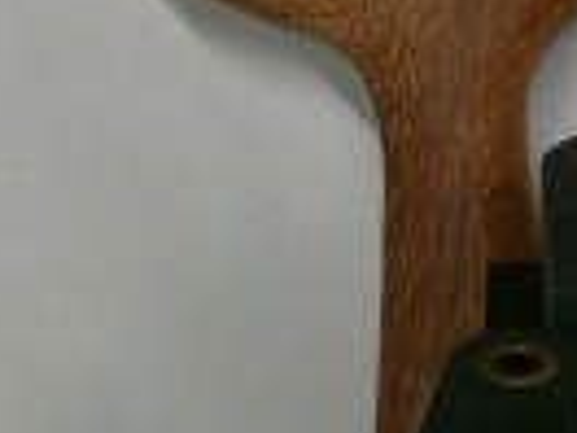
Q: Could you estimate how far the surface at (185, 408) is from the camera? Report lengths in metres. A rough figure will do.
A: 0.13
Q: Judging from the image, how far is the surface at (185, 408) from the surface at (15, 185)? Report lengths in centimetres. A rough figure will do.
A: 4
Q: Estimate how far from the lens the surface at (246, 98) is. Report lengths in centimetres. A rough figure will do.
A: 13
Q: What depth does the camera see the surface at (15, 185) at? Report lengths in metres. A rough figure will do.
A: 0.14
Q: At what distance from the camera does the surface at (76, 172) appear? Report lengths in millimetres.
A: 138
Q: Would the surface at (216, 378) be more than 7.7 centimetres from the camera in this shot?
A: yes
